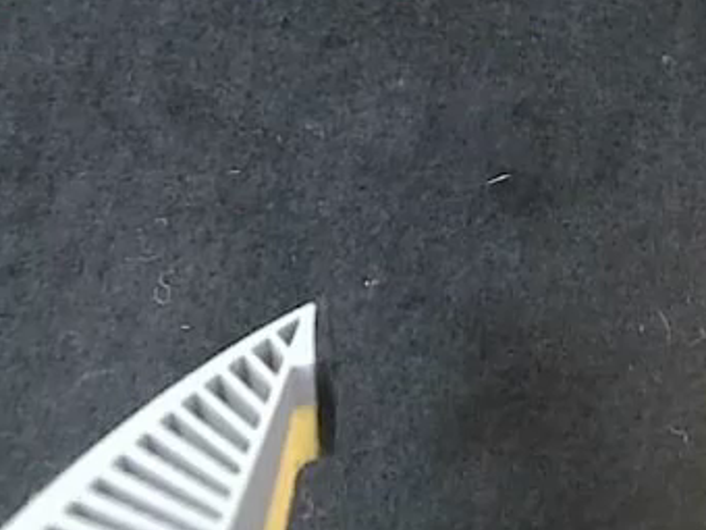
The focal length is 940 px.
1. I want to know how far pixel 578,348 is from the camera. Answer in cm.
The camera is separated from pixel 578,348 by 16.1 centimetres.
2. how far away is pixel 324,179 from the camera in this shot
Answer in cm.
The distance between the lens and pixel 324,179 is 17.3 centimetres.
3. Guess how far pixel 385,493 is from the lens. Answer in cm.
The distance between the camera and pixel 385,493 comes out to 15.8 centimetres.
